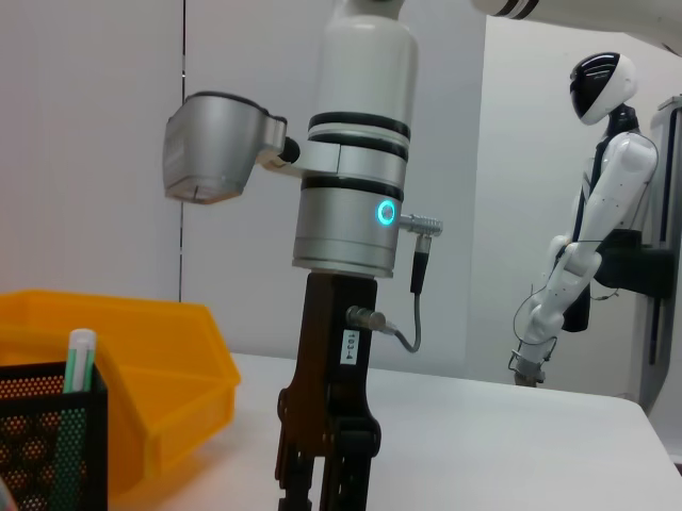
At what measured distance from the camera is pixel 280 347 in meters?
0.897

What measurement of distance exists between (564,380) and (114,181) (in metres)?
2.168

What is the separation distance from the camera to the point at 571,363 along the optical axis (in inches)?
98.90

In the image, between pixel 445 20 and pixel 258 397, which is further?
pixel 445 20

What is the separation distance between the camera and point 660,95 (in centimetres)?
242.3

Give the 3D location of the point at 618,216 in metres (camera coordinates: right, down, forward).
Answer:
(0.790, -0.117, 1.818)

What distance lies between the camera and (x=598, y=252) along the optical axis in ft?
6.376

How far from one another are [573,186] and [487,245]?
387 mm

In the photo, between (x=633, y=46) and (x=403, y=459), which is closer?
(x=403, y=459)

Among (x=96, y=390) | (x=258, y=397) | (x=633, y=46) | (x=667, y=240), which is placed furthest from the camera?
(x=633, y=46)

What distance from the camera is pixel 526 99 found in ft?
8.251

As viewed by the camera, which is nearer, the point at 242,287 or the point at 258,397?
the point at 258,397

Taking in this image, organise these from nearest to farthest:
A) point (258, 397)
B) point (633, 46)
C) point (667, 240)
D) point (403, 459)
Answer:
point (403, 459)
point (258, 397)
point (667, 240)
point (633, 46)

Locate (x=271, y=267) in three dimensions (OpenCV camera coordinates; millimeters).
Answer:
(-87, 13, 895)

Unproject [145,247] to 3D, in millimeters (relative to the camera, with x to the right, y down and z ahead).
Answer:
(-243, -14, 841)

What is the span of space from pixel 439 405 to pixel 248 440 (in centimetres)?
22.3

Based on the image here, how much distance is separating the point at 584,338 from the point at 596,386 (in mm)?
192

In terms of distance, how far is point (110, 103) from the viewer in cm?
75.6

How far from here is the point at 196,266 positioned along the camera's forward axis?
91.9 cm

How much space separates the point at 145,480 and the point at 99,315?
0.194 meters

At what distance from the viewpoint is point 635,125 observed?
1.931 metres

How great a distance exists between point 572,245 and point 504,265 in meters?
0.678

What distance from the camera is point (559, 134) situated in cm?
249.3
